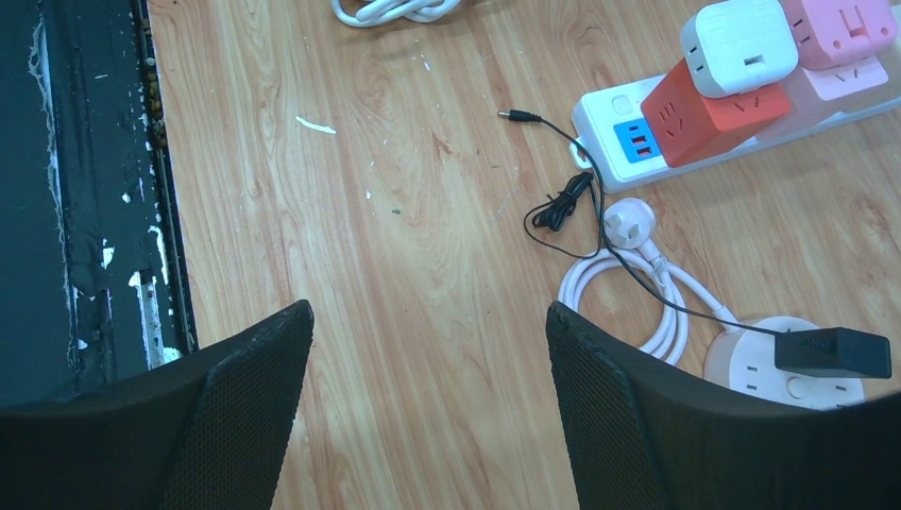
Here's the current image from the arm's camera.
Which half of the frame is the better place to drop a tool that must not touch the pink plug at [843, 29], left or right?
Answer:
left
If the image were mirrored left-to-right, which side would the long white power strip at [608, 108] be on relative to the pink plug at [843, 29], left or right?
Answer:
right
